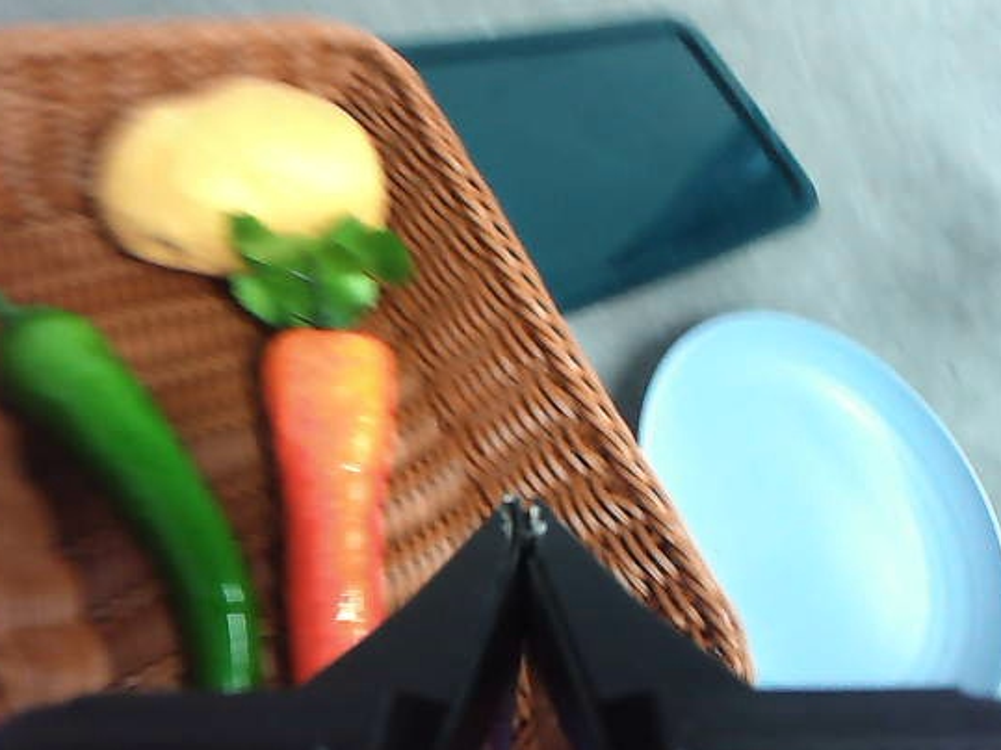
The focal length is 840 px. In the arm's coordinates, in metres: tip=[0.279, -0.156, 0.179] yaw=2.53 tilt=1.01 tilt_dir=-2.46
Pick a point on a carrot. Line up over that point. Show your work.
Carrot: at (333, 470)
Where the gripper would land: (312, 727)
Error right in the picture ≈ -0.012 m (measured parallel to the ground, though from here the point appears right of the landing spot)
Error up in the picture ≈ 0.065 m
Picture right, in the arm's axes = (cos(yaw), sin(yaw)) = (cos(2.53), sin(2.53)) = (-0.819, 0.574)
Picture up, in the arm's axes = (-sin(yaw), cos(yaw)) = (-0.574, -0.819)
Move = error right * picture right + error up * picture up = -0.012 * (-0.819, 0.574) + 0.065 * (-0.574, -0.819) = (-0.027, -0.060) m
New position = tip + move = (0.279, -0.156) + (-0.027, -0.060) = (0.252, -0.216) m
Length of the move = sqrt((-0.027)^2 + (-0.060)^2) = 0.066 m
Already lined up (within 0.02 m)? 0.066 >= 0.02, so no
